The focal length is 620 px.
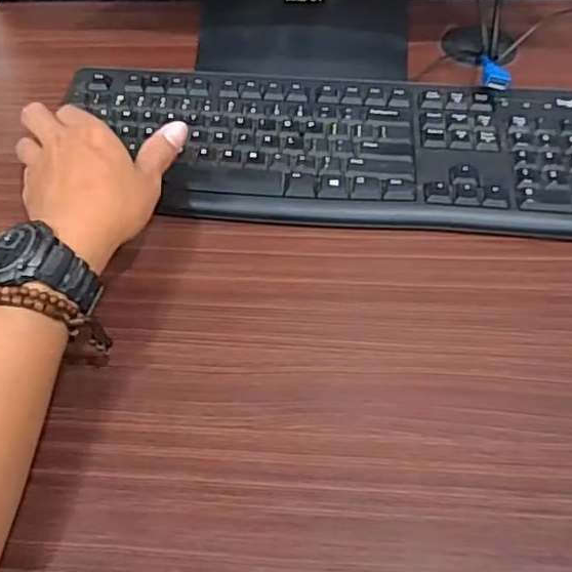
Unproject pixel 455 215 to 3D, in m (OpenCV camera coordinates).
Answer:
(0.116, -0.050, 0.460)

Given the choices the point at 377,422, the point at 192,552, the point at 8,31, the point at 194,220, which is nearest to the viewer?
the point at 192,552

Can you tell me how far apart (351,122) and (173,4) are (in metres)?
0.29

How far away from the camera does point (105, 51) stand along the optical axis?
0.60m

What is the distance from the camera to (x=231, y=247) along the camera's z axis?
0.45 m

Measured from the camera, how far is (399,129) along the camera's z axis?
1.645 ft

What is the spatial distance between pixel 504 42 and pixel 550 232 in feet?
0.75

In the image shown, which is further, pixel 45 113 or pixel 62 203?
pixel 45 113

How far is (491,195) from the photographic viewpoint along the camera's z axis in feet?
1.54

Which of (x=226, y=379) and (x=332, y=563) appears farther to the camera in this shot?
(x=226, y=379)

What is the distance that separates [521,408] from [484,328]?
0.06 m

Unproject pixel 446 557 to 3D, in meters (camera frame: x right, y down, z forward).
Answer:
(0.082, 0.143, 0.340)

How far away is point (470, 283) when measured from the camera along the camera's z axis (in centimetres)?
44.1

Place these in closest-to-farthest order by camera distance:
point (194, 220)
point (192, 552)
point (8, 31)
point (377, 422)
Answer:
point (192, 552) < point (377, 422) < point (194, 220) < point (8, 31)

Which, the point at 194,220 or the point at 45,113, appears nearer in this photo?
the point at 45,113

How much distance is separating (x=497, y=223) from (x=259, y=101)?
20.8 cm

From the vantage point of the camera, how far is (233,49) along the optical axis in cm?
57.3

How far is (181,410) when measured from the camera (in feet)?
1.22

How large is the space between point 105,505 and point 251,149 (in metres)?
0.28

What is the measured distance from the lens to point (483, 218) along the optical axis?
0.46 meters

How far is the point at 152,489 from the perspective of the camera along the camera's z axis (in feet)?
1.13

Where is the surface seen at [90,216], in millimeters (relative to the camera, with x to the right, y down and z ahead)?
(-114, -40, 345)

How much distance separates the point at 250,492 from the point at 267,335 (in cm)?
10.3
